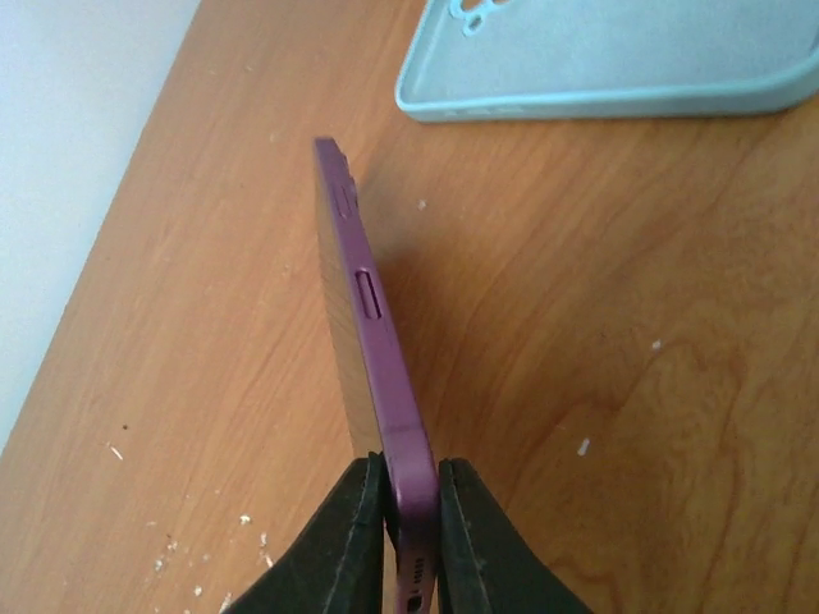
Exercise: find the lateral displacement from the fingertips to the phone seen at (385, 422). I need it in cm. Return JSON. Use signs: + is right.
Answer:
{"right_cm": -0.5}
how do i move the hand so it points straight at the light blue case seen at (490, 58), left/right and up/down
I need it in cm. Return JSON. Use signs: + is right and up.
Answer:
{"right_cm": 2.9, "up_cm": 7.9}
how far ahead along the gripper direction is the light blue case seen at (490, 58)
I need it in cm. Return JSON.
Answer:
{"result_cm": 14.0}
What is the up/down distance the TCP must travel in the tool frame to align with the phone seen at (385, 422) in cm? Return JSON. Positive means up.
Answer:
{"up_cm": 1.8}
